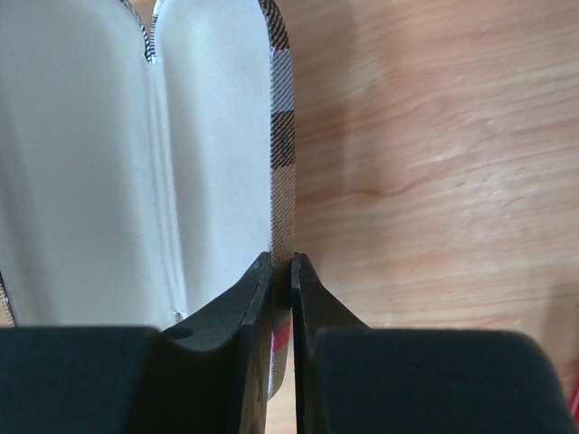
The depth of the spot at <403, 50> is 14.0 centimeters.
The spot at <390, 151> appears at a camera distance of 15.0 centimeters.
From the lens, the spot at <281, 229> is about 13.1 centimeters away.
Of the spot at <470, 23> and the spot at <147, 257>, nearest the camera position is the spot at <470, 23>.
